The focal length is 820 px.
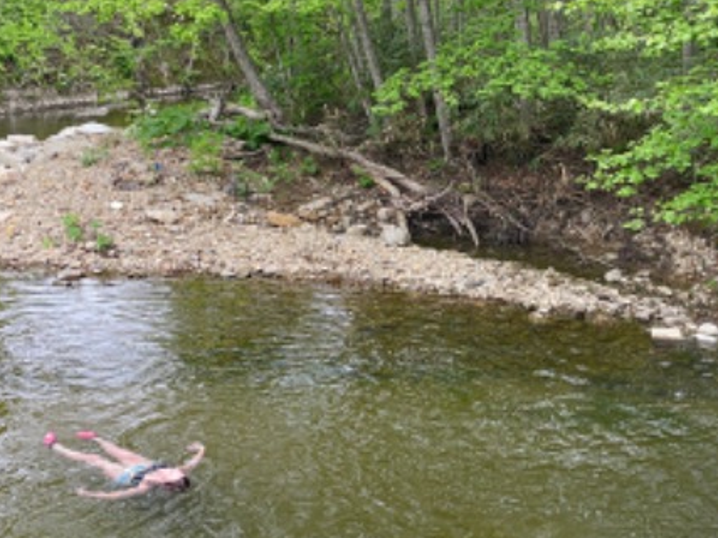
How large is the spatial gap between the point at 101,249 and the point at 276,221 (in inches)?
114

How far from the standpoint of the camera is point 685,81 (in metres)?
8.50

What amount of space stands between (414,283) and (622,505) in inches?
230

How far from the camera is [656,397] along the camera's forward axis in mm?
8276

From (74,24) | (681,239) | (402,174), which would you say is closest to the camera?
(681,239)

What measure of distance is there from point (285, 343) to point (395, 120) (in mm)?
7592

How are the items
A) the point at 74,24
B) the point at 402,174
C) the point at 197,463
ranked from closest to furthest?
the point at 197,463 → the point at 402,174 → the point at 74,24

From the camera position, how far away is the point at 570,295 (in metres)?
11.0

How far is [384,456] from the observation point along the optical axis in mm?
7382

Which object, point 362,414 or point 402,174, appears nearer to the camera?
point 362,414

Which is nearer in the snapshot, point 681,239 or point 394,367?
point 394,367

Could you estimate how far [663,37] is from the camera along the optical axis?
645 centimetres

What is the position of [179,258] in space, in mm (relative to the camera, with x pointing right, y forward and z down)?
(-2727, 12988, -173)

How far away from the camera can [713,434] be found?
24.7 feet

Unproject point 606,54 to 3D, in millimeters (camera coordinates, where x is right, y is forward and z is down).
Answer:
(4142, 13362, -3596)

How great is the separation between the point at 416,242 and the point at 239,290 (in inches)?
137

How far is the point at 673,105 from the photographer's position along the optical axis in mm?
7622

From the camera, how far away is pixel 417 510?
6578mm

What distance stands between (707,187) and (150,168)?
11.1 meters

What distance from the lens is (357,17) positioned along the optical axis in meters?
15.7

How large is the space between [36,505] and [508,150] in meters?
10.6

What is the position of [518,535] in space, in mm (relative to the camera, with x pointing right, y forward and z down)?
(1221, 6196, 2029)

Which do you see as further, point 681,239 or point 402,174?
point 402,174
